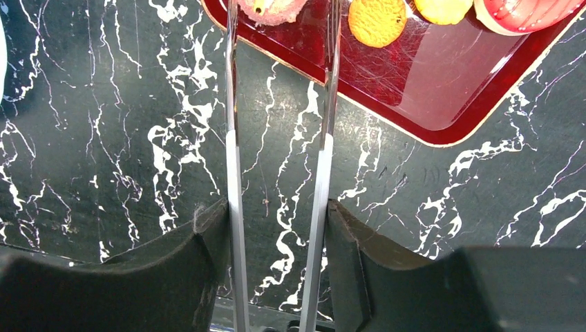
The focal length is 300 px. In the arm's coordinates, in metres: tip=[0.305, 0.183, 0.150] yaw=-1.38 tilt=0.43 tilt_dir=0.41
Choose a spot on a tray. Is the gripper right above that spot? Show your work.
Tray: at (434, 81)
Going straight down, the gripper lands at: (298, 123)
Offset right in the picture ≈ 0.110 m
Offset up in the picture ≈ 0.039 m
Picture right, in the arm's axes = (cos(yaw), sin(yaw)) = (cos(-1.38), sin(-1.38)) = (0.190, -0.982)
Picture up, in the arm's axes = (-sin(yaw), cos(yaw)) = (0.982, 0.190)
Move = offset right · picture right + offset up · picture up = 0.110 · (0.190, -0.982) + 0.039 · (0.982, 0.190) = (0.059, -0.101) m
New position = tip + move = (0.305, 0.183) + (0.059, -0.101) = (0.364, 0.082) m
Length of the move = √(0.059² + (-0.101)²) = 0.117 m
Lined up (within 0.02 m)? 0.117 ≥ 0.02, so no
